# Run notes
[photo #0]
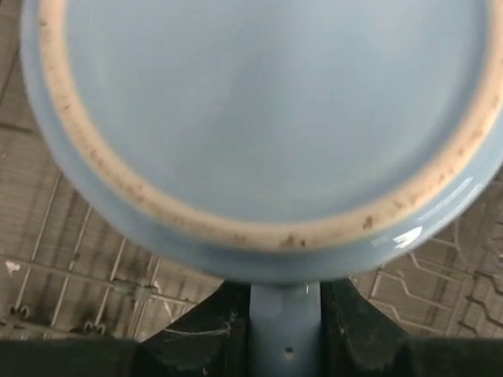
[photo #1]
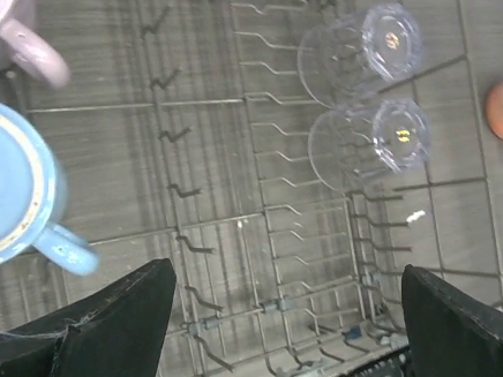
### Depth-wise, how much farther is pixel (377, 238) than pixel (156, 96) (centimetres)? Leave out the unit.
8.9

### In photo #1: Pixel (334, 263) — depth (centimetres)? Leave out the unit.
49.9

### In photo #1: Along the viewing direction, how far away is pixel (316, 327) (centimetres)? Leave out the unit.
48.1

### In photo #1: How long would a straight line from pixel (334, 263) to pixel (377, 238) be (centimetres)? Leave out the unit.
7.0

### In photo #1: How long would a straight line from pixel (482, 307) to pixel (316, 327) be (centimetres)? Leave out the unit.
40.2

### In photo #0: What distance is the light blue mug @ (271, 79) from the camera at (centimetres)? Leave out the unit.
8.4

